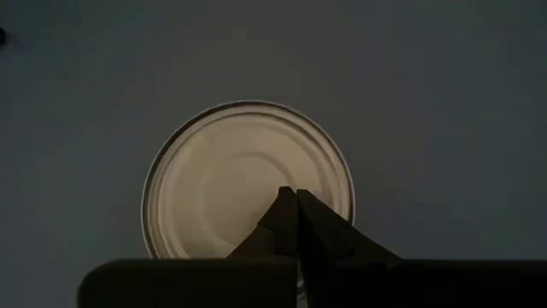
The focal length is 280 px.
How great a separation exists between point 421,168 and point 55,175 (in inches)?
8.12

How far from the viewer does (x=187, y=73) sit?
0.559 ft

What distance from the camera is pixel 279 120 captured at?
134 millimetres

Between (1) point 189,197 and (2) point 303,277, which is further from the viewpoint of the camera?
(1) point 189,197

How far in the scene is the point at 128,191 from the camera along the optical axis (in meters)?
0.154

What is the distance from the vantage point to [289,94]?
6.39 inches

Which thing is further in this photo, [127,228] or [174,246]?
[127,228]

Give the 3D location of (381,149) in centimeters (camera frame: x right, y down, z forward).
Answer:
(5.8, -0.4, 15.1)

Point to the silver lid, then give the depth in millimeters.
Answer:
(248,179), 127 millimeters

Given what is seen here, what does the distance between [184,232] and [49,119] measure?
0.400 feet

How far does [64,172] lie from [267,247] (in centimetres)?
15.5

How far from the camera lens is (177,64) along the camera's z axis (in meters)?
0.172

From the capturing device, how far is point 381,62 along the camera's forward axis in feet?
0.537

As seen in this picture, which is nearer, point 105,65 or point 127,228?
point 127,228

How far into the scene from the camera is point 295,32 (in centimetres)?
17.2

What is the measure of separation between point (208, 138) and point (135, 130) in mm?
61

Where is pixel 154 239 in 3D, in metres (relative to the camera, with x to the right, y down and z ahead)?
(-0.055, 0.038, 0.125)

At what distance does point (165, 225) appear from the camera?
124mm
